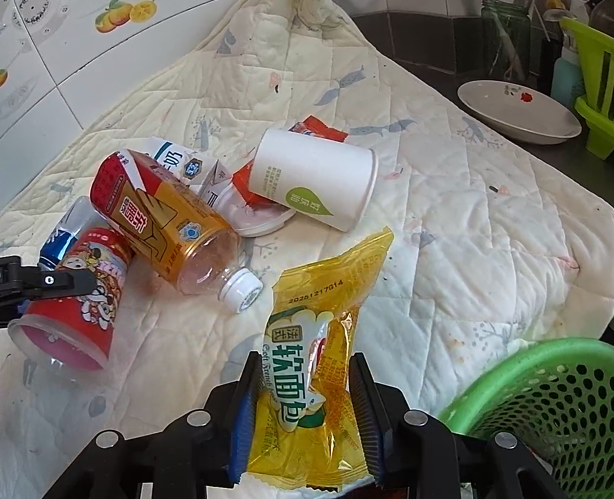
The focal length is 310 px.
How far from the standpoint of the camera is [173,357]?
211 millimetres

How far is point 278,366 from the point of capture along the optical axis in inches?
4.14

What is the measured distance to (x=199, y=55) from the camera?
0.395 meters

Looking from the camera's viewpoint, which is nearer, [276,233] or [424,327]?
[424,327]

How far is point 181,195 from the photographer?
0.703ft

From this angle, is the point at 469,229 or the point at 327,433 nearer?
the point at 327,433

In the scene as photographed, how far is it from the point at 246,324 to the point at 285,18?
0.398 m

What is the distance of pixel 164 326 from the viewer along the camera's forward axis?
0.765 ft

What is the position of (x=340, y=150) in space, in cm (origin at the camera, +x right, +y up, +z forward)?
(2.4, 7.2, 21.5)

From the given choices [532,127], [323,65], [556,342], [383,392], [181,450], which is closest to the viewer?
[181,450]

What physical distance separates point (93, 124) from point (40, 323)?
0.366 metres

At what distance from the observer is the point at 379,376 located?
0.561 ft

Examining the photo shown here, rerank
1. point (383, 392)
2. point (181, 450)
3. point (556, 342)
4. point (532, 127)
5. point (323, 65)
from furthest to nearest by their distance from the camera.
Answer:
point (323, 65), point (532, 127), point (556, 342), point (383, 392), point (181, 450)

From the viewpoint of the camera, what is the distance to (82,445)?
6.71 inches

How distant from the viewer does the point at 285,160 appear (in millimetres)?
206

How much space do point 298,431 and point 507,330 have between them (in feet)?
0.528

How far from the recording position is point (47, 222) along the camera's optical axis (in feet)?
1.273

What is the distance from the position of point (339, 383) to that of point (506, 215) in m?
0.212

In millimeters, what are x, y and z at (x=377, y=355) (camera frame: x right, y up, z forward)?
(44, -65, 180)

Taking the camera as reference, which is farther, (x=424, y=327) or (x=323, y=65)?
(x=323, y=65)

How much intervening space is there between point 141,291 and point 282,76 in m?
0.340

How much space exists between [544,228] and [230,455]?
0.895 feet

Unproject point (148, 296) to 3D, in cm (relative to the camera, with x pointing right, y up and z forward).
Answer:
(-14.9, -4.1, 26.1)
